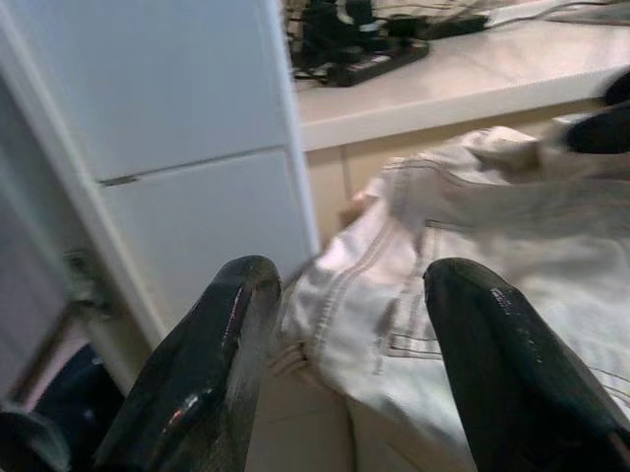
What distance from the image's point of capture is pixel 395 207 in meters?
0.306

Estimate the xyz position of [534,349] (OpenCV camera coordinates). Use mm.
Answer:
(34, 17, 62)

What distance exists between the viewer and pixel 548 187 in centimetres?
27.8

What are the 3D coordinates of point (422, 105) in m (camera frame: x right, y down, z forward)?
(0.130, -0.167, 0.501)

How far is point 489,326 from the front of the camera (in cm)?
6.9

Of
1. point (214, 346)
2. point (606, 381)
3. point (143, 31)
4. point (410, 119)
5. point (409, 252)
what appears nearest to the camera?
point (214, 346)

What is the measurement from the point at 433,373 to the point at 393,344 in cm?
2.2

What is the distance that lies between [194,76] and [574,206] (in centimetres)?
25.2

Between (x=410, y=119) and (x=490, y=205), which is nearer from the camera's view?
(x=490, y=205)

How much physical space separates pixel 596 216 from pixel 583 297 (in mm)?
78

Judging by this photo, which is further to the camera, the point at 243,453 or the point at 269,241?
the point at 269,241

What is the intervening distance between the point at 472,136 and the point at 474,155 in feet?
0.117

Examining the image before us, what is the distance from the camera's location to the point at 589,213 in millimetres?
249

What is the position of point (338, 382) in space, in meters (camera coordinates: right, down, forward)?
(0.009, 0.069, 0.190)

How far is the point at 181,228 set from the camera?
0.909ft

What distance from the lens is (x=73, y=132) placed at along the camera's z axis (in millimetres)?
228

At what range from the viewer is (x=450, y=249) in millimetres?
259

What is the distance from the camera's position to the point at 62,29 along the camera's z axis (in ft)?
0.668

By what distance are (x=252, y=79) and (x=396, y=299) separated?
15.1cm

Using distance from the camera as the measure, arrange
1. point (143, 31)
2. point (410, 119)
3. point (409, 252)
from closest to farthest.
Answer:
point (143, 31), point (409, 252), point (410, 119)

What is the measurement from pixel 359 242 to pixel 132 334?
0.182 meters

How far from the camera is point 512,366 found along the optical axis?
0.204 feet

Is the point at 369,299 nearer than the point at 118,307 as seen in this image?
Yes
